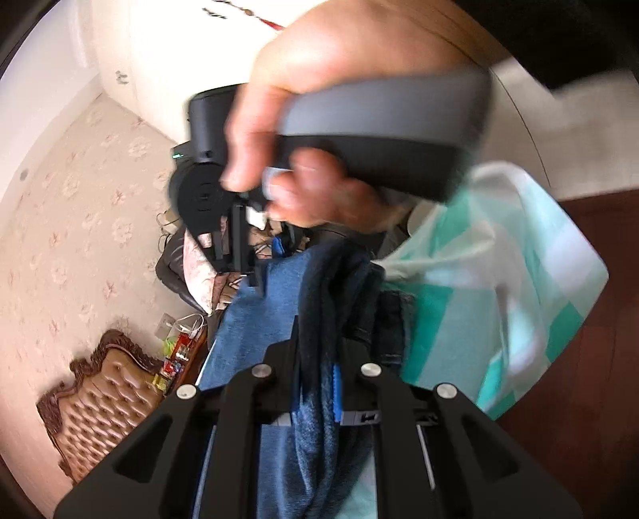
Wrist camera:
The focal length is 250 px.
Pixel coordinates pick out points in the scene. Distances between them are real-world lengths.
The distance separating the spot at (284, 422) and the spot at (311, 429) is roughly 2.7 cm.
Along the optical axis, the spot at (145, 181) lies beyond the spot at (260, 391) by 120.4 cm.
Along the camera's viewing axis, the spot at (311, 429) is 8.1 cm out.
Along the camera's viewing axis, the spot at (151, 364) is 118.4 cm out.
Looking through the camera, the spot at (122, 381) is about 104.0 cm away.
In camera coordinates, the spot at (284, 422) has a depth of 6.2 cm.
